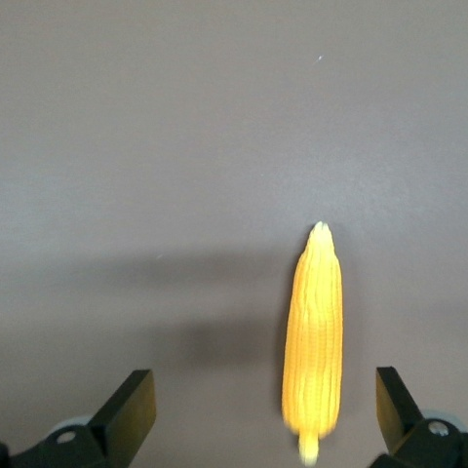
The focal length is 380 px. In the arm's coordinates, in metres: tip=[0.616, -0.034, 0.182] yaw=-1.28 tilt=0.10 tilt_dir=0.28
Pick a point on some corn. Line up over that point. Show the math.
Corn: at (313, 340)
Where the gripper would land: (277, 298)
Error right in the image ~ 0.030 m
Error up in the image ~ -0.029 m
Image right, in the arm's axes = (cos(yaw), sin(yaw)) = (cos(-1.28), sin(-1.28)) = (0.287, -0.958)
Image up, in the arm's axes = (-sin(yaw), cos(yaw)) = (0.958, 0.287)
Move = error right * image right + error up * image up = 0.030 * (0.287, -0.958) + (-0.029) * (0.958, 0.287) = (-0.019, -0.037) m
Target = tip + move = (0.616, -0.034) + (-0.019, -0.037) = (0.597, -0.071) m
Distance to move = sqrt((-0.019)**2 + (-0.037)**2) = 0.042 m
Already lined up (within 0.02 m)? 0.042 >= 0.02, so no
